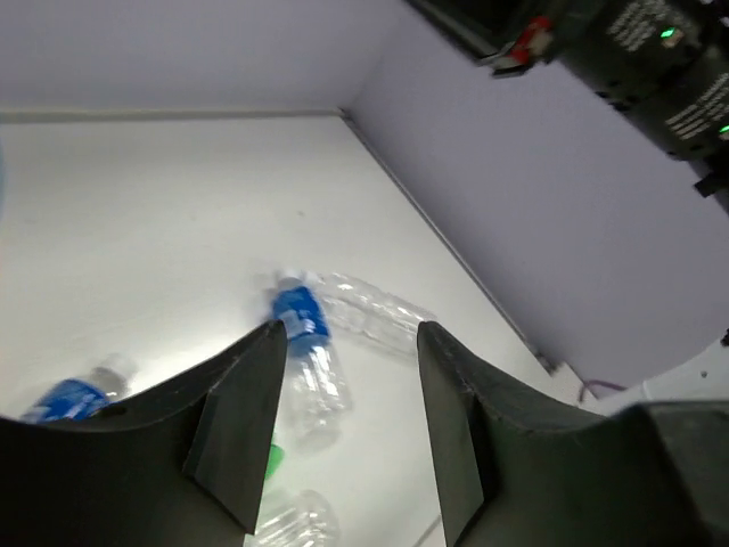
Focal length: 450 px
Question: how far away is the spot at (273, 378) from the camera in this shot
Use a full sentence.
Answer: The spot at (273, 378) lies at roughly 0.131 m from the camera.

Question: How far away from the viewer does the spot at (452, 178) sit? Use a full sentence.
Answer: From where the picture was taken, the spot at (452, 178) is about 0.919 m away.

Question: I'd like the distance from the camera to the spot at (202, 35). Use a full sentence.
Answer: From the lens, the spot at (202, 35) is about 0.662 m away.

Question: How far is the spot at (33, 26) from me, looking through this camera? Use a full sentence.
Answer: The range from the camera to the spot at (33, 26) is 0.524 m.

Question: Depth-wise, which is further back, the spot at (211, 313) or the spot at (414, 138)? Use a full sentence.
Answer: Of the spot at (211, 313) and the spot at (414, 138), the more distant from the viewpoint is the spot at (414, 138).

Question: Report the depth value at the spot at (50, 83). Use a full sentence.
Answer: In camera coordinates, the spot at (50, 83) has a depth of 0.587 m.

